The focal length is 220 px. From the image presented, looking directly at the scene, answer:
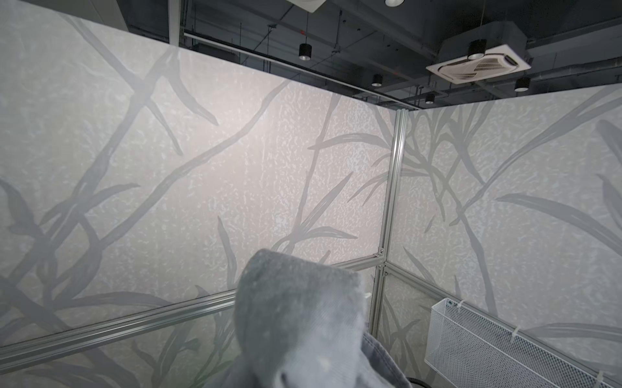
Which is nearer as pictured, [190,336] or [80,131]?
[80,131]

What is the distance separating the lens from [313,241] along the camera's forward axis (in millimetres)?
736

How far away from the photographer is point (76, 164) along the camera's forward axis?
40.2 centimetres

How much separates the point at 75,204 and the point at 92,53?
259 millimetres

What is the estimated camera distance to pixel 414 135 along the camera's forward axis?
0.808 meters

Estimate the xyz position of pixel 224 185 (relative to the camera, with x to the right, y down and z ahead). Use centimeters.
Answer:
(-21.4, -1.7, 55.0)

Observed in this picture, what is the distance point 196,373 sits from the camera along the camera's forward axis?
0.591m

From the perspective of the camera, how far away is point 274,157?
0.607 meters

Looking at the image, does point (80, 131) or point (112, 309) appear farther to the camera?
point (112, 309)

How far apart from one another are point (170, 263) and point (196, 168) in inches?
8.60

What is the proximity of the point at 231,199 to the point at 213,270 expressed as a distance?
0.597 ft

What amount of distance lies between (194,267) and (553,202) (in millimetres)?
886

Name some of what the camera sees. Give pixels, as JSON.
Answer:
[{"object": "gray shirt", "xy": [303, 319]}]

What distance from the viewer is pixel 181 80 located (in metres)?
0.461

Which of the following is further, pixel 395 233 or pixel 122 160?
pixel 395 233

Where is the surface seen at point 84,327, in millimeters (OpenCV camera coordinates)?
(-453, 253, 438)

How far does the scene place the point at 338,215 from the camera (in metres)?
0.775

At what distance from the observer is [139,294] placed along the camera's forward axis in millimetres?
491
